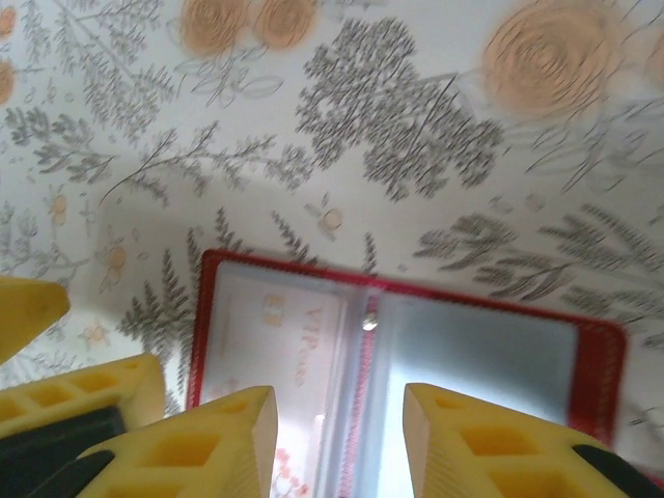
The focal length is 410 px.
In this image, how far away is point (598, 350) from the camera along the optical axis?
0.400ft

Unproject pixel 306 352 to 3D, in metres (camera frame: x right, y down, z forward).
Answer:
(-0.011, 0.039, 0.152)

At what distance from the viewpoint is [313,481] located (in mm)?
152

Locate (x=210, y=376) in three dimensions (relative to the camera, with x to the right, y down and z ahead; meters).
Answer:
(-0.054, 0.055, 0.174)

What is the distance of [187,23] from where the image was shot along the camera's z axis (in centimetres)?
19.5

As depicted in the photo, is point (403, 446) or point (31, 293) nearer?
point (403, 446)

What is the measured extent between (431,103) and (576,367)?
0.328 feet

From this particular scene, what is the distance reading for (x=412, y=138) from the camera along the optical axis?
0.484ft

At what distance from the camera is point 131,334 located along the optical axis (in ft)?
0.68

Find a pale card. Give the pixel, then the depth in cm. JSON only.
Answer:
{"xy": [296, 348], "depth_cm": 15.4}

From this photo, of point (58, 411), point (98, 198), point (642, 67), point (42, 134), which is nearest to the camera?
point (58, 411)

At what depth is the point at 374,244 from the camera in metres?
0.15

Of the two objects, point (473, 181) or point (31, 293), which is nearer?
point (473, 181)

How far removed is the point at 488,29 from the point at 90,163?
208 mm

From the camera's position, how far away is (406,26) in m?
0.15

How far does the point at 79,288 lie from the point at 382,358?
17.8 centimetres

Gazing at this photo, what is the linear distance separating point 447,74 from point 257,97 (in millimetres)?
81

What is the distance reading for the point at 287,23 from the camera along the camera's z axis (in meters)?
0.17
